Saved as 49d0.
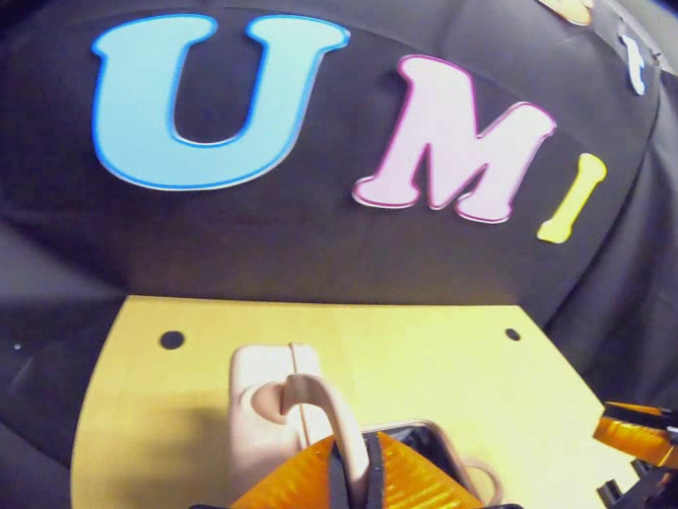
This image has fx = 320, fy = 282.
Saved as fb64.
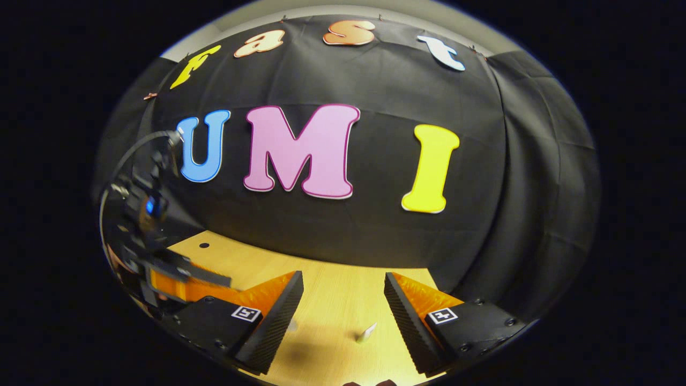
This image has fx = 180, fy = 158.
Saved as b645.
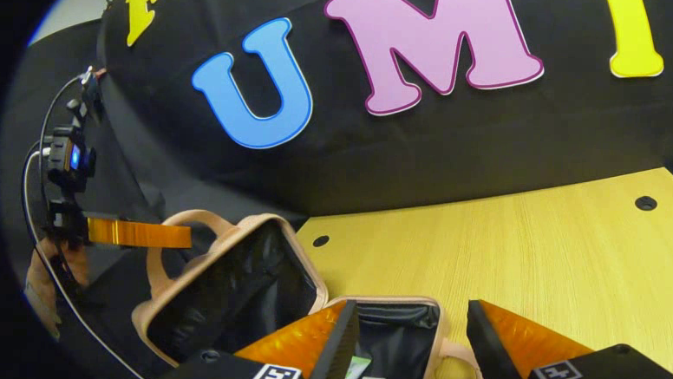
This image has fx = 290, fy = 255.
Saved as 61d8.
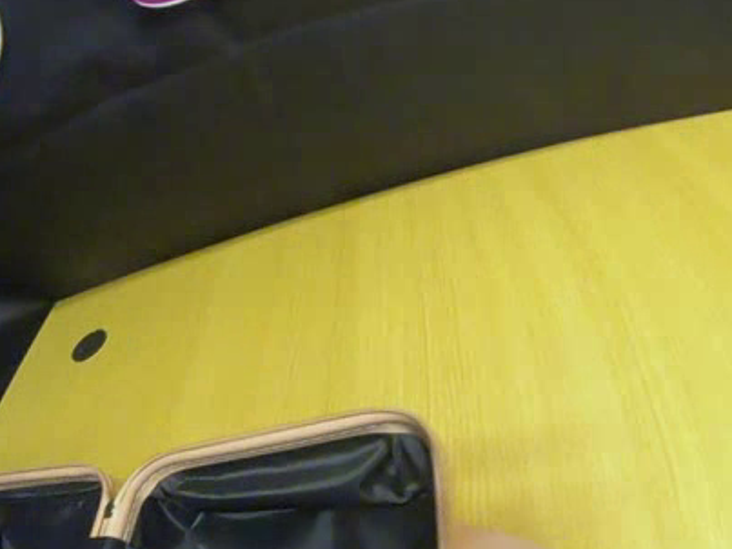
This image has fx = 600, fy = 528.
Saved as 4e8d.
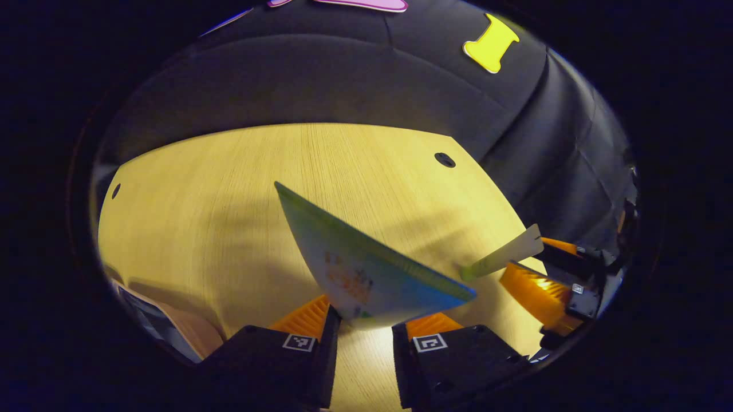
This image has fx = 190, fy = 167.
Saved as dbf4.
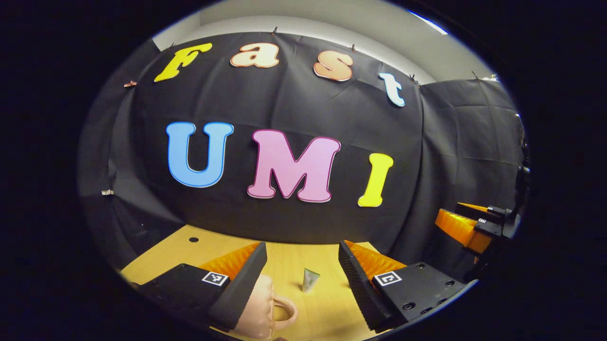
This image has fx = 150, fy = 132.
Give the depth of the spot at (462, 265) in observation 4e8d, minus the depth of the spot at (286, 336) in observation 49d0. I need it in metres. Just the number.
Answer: -0.436
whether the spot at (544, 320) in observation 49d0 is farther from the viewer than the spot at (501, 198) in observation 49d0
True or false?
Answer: true
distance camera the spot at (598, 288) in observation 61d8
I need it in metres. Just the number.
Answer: 0.464
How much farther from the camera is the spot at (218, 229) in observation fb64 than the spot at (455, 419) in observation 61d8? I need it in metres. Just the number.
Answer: 0.250
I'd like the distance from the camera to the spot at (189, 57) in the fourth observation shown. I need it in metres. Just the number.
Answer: 0.476
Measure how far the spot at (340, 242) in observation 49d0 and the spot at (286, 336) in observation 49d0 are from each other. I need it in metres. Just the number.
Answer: 0.260
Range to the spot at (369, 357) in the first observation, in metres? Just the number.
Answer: 0.639
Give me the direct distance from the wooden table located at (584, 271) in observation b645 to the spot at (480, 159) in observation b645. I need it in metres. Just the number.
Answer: 0.354
